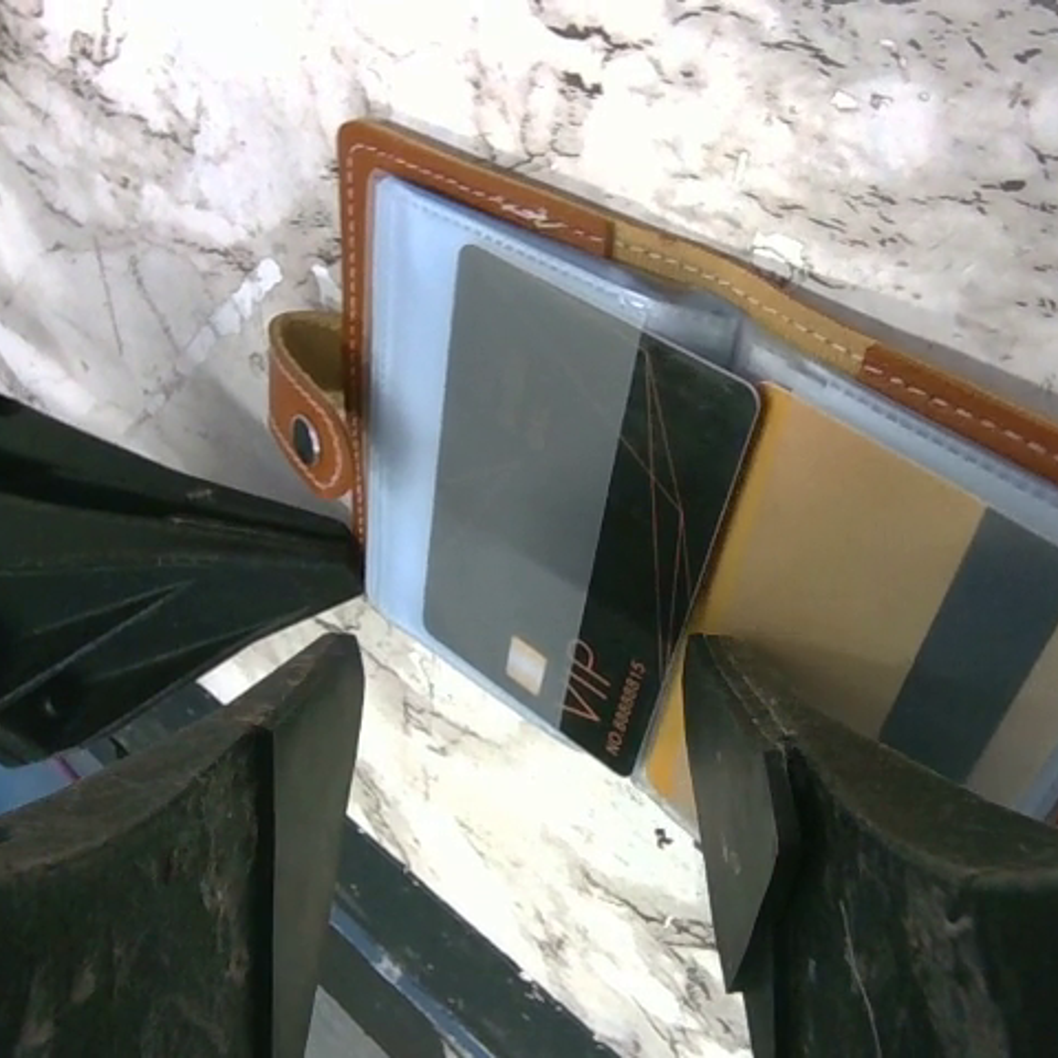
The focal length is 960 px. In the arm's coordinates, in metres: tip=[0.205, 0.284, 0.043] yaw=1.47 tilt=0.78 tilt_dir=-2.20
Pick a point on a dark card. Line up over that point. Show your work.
Dark card: at (598, 428)
Going straight down, the gripper lands at: (601, 600)
Gap right in the picture ≈ -0.001 m
Gap up in the picture ≈ 0.031 m
Picture right, in the arm's axes = (cos(yaw), sin(yaw)) = (cos(1.47), sin(1.47)) = (0.101, 0.995)
Picture up, in the arm's axes = (-sin(yaw), cos(yaw)) = (-0.995, 0.101)
Move = gap right · picture right + gap up · picture up = -0.001 · (0.101, 0.995) + 0.031 · (-0.995, 0.101) = (-0.031, 0.002) m
Target = tip + move = (0.205, 0.284) + (-0.031, 0.002) = (0.174, 0.286) m
Distance to move = √((-0.031)² + 0.002²) = 0.031 m
Lined up before moving (within 0.02 m)? 0.031 ≥ 0.02, so no
